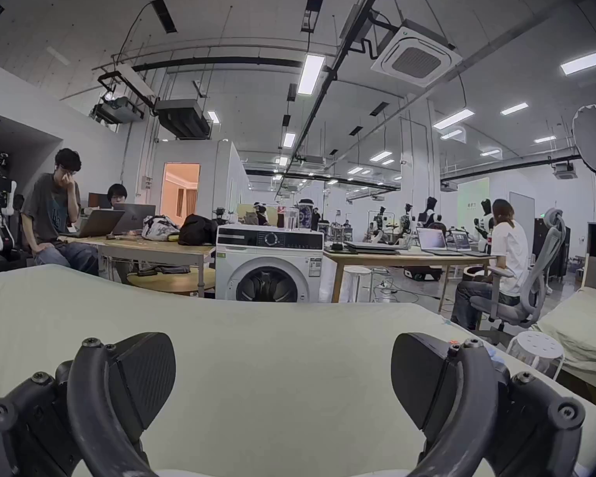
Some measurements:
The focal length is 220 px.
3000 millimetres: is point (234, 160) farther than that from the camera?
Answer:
Yes
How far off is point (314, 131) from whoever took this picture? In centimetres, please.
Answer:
829.0
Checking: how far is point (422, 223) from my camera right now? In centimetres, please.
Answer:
375.6
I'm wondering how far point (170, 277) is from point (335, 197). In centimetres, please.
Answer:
728.1
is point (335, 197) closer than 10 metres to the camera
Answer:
Yes
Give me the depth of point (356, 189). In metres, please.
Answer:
8.025
